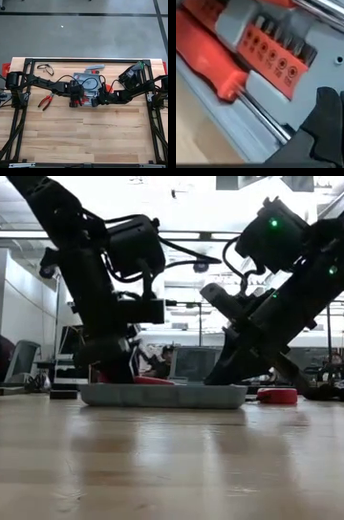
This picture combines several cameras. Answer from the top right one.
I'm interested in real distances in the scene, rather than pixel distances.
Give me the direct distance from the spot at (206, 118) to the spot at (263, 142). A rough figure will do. 2 in
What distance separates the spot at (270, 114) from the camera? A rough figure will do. 5 in
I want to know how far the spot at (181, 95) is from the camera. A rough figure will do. 7 in
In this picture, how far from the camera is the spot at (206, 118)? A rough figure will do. 7 in
